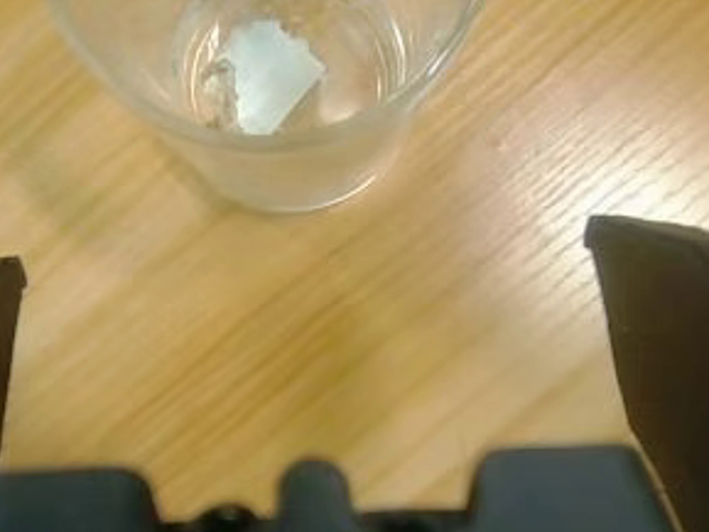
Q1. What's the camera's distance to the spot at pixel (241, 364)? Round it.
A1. 19 centimetres

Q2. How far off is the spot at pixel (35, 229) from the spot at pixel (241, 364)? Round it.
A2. 7 centimetres

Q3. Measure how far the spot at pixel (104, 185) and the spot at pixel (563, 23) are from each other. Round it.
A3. 13 centimetres

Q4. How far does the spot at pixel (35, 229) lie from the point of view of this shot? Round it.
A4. 19 centimetres

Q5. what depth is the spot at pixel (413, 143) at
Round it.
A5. 20 centimetres

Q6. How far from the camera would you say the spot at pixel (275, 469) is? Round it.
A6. 19 centimetres

